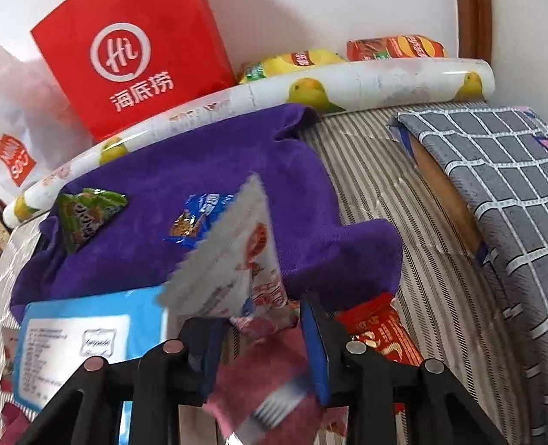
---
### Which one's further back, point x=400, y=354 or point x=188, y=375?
point x=400, y=354

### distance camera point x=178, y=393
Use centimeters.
6.3 centimeters

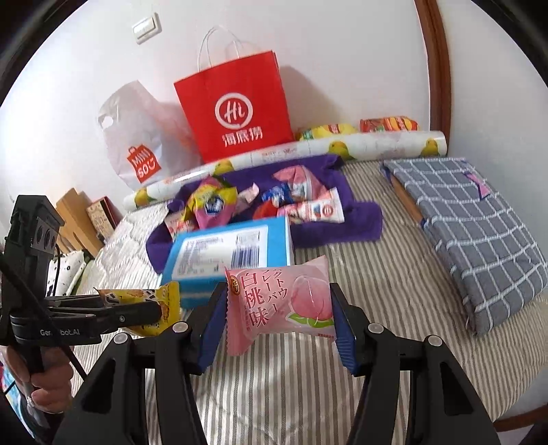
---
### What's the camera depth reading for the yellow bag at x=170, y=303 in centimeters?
17.2 centimeters

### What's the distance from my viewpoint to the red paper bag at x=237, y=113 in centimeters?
40.3 centimeters

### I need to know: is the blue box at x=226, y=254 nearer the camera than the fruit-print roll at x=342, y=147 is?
yes

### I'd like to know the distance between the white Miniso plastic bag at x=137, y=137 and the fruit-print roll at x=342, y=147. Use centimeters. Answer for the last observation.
47.6 centimeters

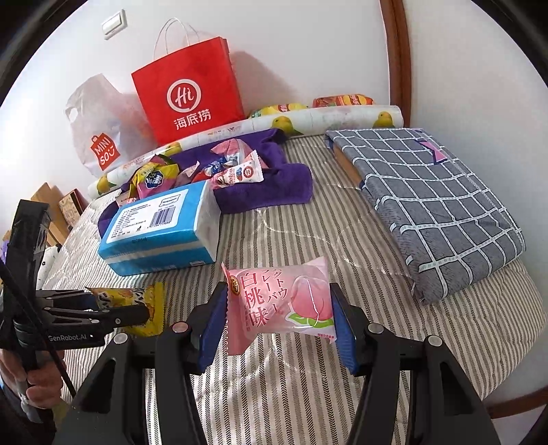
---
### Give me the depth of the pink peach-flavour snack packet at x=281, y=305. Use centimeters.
10.1 centimeters

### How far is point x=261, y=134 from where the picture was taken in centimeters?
39.6 centimeters

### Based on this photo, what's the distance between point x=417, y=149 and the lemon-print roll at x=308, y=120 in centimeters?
23.3 centimeters

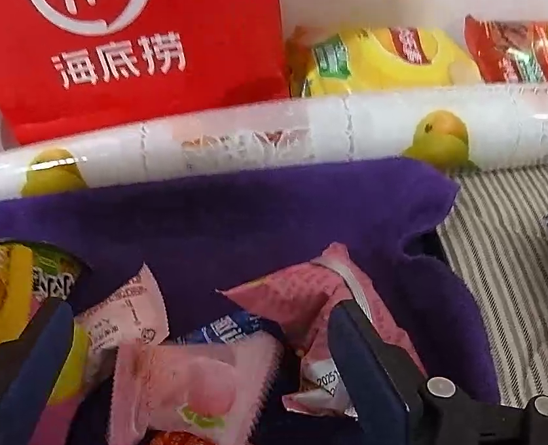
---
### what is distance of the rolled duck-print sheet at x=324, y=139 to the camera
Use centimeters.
23.2 centimeters

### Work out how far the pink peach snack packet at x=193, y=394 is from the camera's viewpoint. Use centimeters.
14.5 centimeters

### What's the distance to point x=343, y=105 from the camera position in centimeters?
23.4 centimeters

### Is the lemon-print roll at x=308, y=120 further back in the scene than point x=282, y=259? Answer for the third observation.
yes

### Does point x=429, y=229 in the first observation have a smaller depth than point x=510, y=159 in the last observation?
yes

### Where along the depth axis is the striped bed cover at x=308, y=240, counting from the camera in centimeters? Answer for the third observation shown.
23.1 centimeters

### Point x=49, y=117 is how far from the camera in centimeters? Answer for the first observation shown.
27.9 centimeters

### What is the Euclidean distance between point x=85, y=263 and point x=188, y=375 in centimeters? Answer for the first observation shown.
23.7 centimeters

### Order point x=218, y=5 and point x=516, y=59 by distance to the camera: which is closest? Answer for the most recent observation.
point x=218, y=5

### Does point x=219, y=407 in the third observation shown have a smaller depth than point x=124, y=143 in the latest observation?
yes

